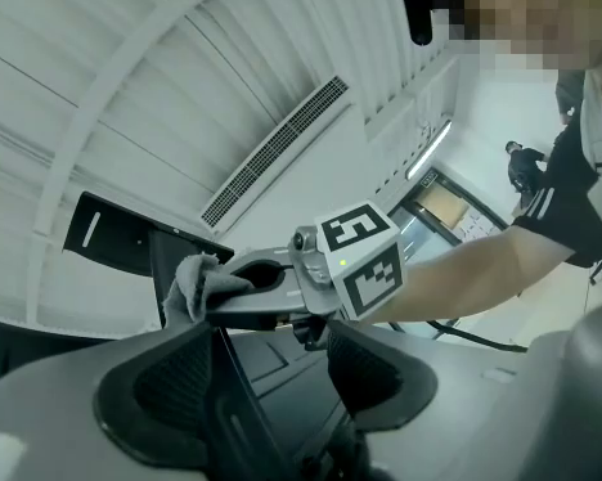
For point [99, 152] and point [354, 77], whose distance to the camera is larger? Reply in plain English. Point [354, 77], by depth.
Tell me the distance from the viewpoint to point [373, 362]. Roughly is fine. Reply in plain English. About 61 mm from the camera.
What distance is point [430, 208] from the camera at? Roughly is fine. Reply in plain English. It's about 3357 mm away.
point [319, 63] or point [243, 311] nearer to camera
Reply in plain English. That would be point [243, 311].
